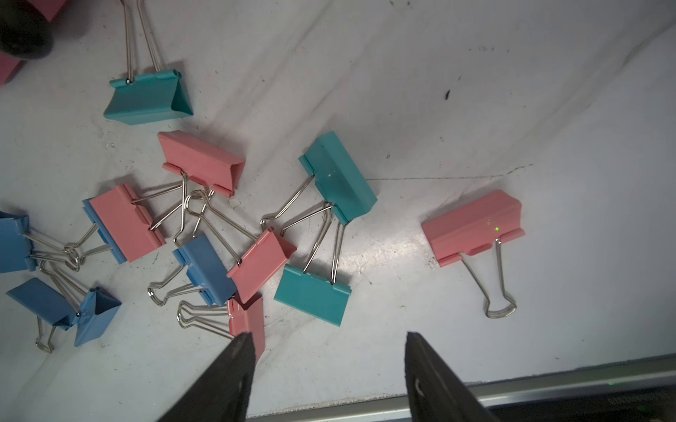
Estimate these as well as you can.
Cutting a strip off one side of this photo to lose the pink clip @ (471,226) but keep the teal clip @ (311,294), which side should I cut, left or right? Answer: Right
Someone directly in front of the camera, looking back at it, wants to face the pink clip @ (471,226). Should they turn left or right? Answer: Left
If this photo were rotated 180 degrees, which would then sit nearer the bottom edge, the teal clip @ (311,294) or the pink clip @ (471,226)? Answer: The pink clip
